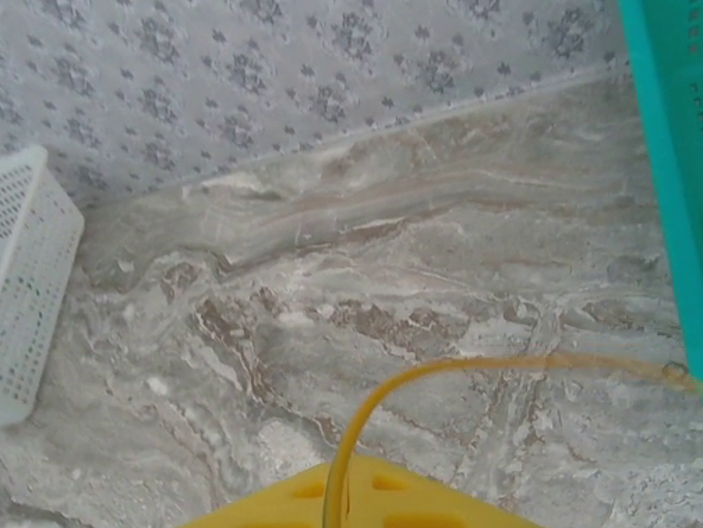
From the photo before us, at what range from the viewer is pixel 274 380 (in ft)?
1.53

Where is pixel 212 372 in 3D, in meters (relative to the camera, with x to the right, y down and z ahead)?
(-0.129, 0.101, 0.500)

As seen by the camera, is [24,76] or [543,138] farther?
[24,76]

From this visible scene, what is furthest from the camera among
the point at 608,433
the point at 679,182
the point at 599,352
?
the point at 599,352

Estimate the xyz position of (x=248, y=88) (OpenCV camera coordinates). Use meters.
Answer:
(-0.104, -0.177, 0.555)

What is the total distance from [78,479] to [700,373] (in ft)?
1.70

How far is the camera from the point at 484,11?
0.46 m

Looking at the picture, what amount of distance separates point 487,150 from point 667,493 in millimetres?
302

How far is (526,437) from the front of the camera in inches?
14.16

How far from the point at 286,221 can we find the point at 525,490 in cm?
33.5

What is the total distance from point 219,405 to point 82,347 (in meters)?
0.22

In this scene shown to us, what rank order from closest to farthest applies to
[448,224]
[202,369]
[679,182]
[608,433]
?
[679,182]
[608,433]
[448,224]
[202,369]

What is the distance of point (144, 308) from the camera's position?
0.58 meters

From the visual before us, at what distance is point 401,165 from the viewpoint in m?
0.53

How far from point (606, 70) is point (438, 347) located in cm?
28.6

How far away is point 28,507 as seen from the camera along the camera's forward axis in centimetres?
51.5

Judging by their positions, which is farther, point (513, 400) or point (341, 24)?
point (341, 24)

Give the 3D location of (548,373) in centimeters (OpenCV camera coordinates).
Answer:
(13.5, 7.5, 37.4)

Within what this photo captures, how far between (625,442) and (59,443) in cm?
51.5

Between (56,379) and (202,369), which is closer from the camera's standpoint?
(202,369)

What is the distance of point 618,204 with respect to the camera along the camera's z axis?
41.4 centimetres

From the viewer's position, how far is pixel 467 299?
1.403 feet

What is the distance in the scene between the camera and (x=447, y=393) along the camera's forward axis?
0.40m
